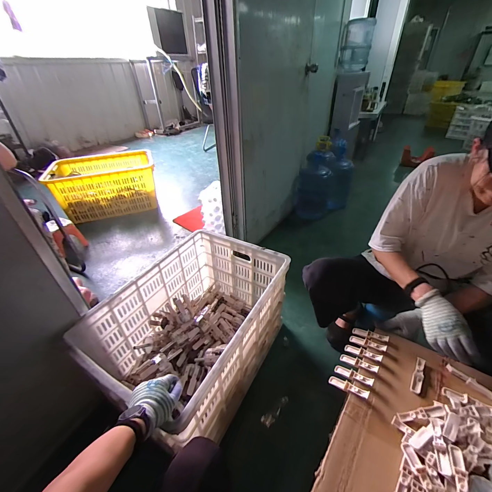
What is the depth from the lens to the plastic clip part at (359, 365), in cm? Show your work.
Edge pixels: (340, 357), (379, 370)
Actual size across the line of sight ~ 11.6 cm
Size in the image = sqrt((379 - 340)**2 + (370 - 357)**2) = 41 px
Focal length ~ 250 px
Depth = focal length * actual size / size in the image = 250 * 11.6 / 41 = 70.7 cm
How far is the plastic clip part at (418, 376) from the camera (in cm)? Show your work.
Edge pixels: (422, 358), (414, 393)
Actual size across the line of sight ~ 9.6 cm
Size in the image = sqrt((422 - 414)**2 + (393 - 358)**2) = 36 px
Depth = focal length * actual size / size in the image = 250 * 9.6 / 36 = 66.7 cm
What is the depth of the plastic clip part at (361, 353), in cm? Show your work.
Edge pixels: (344, 348), (383, 358)
Actual size across the line of sight ~ 11.6 cm
Size in the image = sqrt((383 - 344)**2 + (358 - 348)**2) = 40 px
Depth = focal length * actual size / size in the image = 250 * 11.6 / 40 = 72.5 cm
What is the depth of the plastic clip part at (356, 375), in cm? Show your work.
Edge pixels: (334, 369), (374, 382)
Actual size across the line of sight ~ 11.3 cm
Size in the image = sqrt((374 - 334)**2 + (382 - 369)**2) = 42 px
Depth = focal length * actual size / size in the image = 250 * 11.3 / 42 = 67.3 cm
